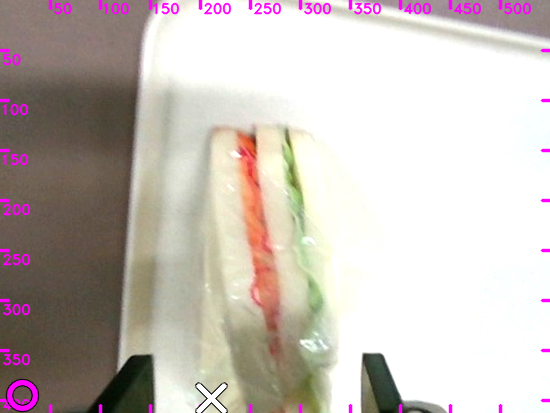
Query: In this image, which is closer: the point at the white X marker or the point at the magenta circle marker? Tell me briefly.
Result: the point at the white X marker
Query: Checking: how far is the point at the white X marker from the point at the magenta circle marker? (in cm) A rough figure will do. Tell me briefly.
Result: About 12 cm apart.
